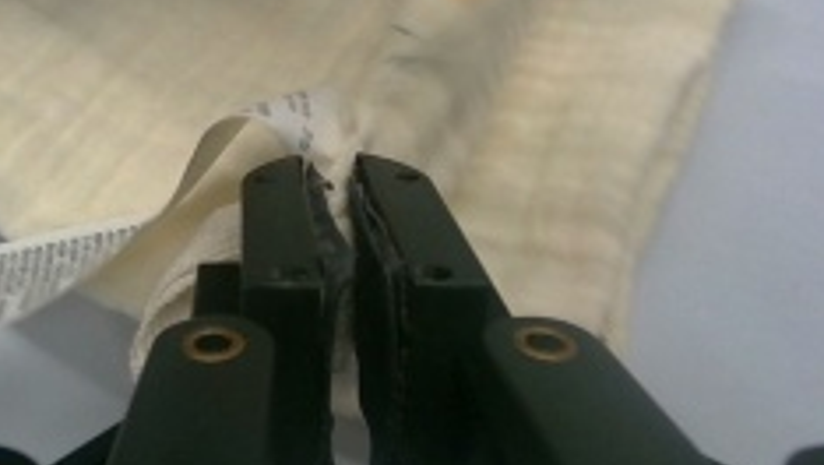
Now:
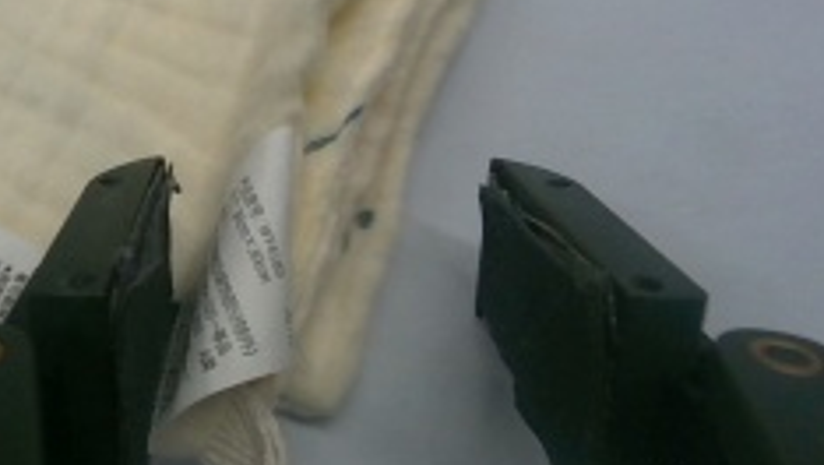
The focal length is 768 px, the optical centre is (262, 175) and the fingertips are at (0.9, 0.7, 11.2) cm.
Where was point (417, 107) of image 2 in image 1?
[636, 243]
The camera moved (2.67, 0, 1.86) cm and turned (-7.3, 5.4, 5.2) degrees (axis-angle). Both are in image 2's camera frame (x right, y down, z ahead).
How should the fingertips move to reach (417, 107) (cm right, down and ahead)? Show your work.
Match in image 1: (636, 243)
Lens distortion: small
Without the rotation = (636, 243) rotated by (7.3, -5.4, -5.2) degrees = (550, 115)
Disparity in x = 550 - 417 = 133 px
Pixels from centre = 550 - 262 = 288 px
Depth = (focal length * move right - pixels from centre * move ahead) / disparity = (768 * 2.67 - 288 * 1.86) / 133 = (2050.56 - 535.68) / 133 = 1514.88 / 133 = 11.4 cm
Right of the camera = (x - centre x) * depth / focal length = (417 - 262) * 11.4 / 768 = 2.3 cm
Down from the camera = (y - centre y) * depth / focal length = (107 - 175) * 11.4 / 768 = -1.0 cm
Offset = (right, down, depth) - fingertips = (2.3, -1.0, 11.4) - (0.9, 0.7, 11.2) = (1.4, -1.7, 0.2) cm
Is that point where the fingertips would close? maybe
